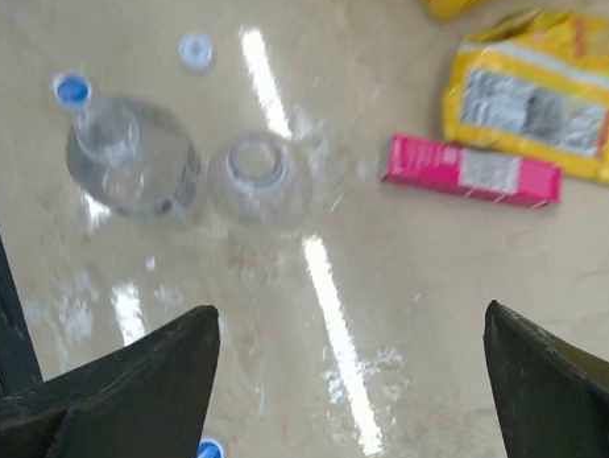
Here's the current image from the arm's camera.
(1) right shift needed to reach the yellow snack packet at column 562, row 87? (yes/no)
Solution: Yes.
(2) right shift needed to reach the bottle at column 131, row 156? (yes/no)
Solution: No.
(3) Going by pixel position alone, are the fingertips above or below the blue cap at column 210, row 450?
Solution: In the photo, the fingertips are above the blue cap at column 210, row 450.
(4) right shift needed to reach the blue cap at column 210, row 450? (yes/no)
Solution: No.
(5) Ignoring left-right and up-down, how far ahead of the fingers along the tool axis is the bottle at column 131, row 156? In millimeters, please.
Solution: Around 134 millimeters to go.
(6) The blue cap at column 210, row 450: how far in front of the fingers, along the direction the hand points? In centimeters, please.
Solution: About 7.0 centimeters, forward only.
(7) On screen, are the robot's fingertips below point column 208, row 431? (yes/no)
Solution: No.
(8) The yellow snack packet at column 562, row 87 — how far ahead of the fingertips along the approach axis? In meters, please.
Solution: Roughly 0.352 meters ahead of the tips.
